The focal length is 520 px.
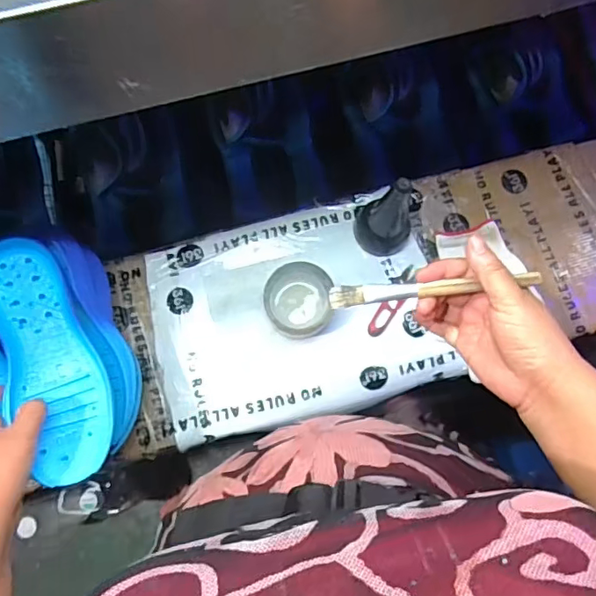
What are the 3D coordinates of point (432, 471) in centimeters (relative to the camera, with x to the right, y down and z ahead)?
(8.8, 11.4, 34.5)

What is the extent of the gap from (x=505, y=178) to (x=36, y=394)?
613 millimetres

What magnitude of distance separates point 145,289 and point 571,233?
0.55 m

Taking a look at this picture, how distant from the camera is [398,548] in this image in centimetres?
22.3

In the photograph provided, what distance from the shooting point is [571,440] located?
35.4cm

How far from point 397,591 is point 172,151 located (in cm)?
66.1

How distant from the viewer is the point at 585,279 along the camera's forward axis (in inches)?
26.49

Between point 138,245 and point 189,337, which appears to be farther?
point 138,245

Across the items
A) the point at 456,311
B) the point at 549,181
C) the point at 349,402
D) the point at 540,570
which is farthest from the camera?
the point at 549,181

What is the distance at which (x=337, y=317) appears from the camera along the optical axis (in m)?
0.64

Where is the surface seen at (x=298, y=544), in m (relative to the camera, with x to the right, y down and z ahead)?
(0.000, 0.109, 0.231)

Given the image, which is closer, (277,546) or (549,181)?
(277,546)

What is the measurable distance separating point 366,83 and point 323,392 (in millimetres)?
418

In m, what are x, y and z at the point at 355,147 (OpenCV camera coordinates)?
(0.083, -0.217, 0.753)

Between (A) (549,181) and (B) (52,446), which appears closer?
(B) (52,446)

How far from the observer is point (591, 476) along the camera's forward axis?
346mm

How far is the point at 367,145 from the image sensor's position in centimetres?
75.0

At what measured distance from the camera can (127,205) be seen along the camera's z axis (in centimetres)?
72.7

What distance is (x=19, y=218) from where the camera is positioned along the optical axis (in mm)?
719

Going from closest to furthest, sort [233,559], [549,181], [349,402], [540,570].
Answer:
1. [540,570]
2. [233,559]
3. [349,402]
4. [549,181]

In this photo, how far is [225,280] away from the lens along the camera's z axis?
0.66 meters

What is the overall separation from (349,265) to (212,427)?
0.858 feet

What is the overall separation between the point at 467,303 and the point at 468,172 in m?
0.34
